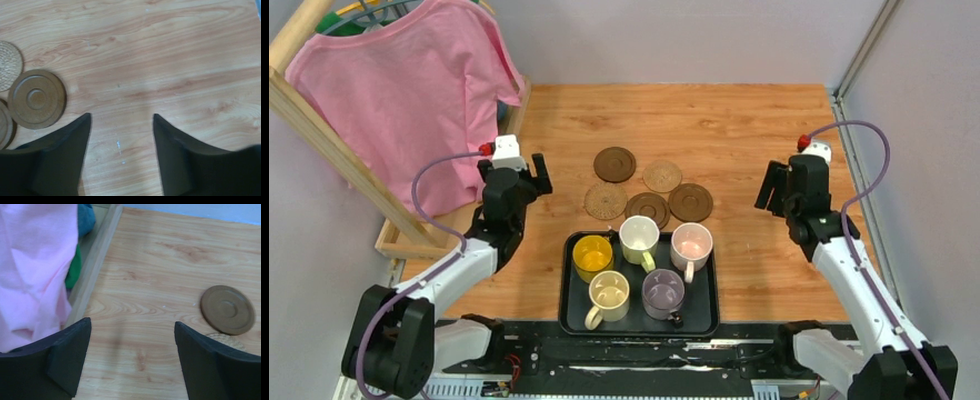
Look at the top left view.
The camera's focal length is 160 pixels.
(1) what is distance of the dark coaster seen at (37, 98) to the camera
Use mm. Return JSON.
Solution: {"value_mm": 300}
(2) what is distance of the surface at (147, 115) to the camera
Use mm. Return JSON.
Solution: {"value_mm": 286}
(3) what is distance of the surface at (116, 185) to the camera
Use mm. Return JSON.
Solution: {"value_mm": 284}
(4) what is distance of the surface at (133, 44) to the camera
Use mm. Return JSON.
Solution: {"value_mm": 294}
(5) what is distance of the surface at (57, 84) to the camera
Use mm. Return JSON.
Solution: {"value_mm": 294}
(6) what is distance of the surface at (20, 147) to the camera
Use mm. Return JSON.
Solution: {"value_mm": 74}
